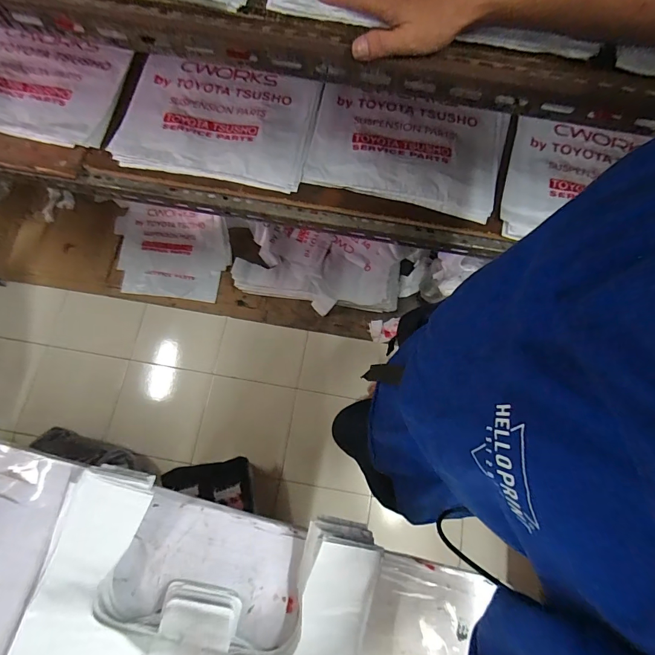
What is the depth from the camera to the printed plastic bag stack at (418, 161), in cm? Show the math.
Edges: (313, 131), (499, 168)
Real size parallel to the image plane ≈ 36.1 cm
Size in pixels = √((499 − 313)² + (168 − 131)²) = 190 px
Focal length ≈ 370 px
Distance from the camera = focal length × real size ÷ size in pixels = 370 × 36.1 ÷ 190 = 70.3 cm
